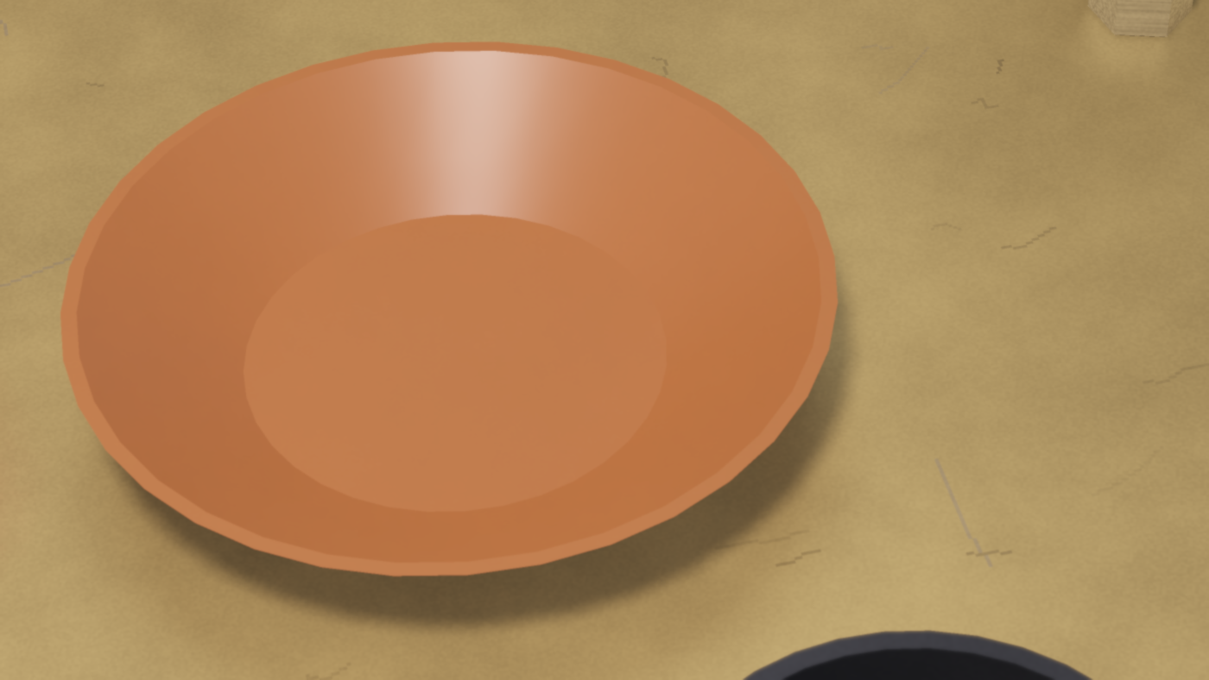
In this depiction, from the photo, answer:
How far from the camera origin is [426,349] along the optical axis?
58.7 centimetres

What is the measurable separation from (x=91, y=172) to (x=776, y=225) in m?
0.147

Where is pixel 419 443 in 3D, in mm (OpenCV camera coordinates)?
(-34, 19, 569)

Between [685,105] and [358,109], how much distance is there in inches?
2.61

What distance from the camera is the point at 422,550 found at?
1.745 feet

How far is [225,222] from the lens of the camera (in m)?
0.602

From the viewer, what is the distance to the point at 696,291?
59.0 centimetres

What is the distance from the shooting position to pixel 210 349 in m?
0.584

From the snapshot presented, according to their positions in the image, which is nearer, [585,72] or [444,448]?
[444,448]

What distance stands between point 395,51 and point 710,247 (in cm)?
8.0

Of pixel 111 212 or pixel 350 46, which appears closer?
pixel 111 212

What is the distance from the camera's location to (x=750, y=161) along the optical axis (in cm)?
59.7

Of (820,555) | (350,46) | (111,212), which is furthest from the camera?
(350,46)

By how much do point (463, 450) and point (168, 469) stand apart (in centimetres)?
5.6

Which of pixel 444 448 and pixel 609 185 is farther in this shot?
pixel 609 185

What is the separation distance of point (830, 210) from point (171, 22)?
0.507 feet

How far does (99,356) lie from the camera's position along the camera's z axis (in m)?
0.564

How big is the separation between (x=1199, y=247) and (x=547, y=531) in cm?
15.5

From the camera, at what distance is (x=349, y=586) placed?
1.803 ft

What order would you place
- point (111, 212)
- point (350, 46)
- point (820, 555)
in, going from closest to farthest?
point (820, 555) < point (111, 212) < point (350, 46)

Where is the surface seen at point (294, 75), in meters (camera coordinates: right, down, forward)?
(-0.063, -0.053, 0.618)

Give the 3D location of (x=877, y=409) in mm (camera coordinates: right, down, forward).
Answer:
(52, 13, 578)

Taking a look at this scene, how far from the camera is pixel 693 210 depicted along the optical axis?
0.600 m
